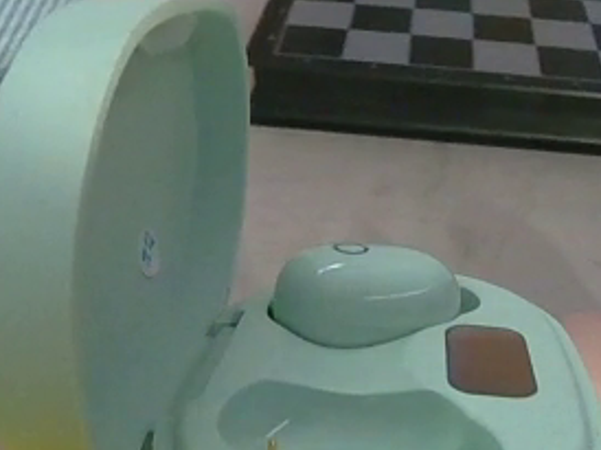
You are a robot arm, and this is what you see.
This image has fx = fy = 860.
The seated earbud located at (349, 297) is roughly 0.4 inches across.
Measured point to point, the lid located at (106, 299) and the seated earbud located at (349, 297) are 1.0 inches apart.
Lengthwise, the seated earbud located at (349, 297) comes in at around 0.8 inches.
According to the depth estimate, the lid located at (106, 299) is 2.8 inches from the camera.
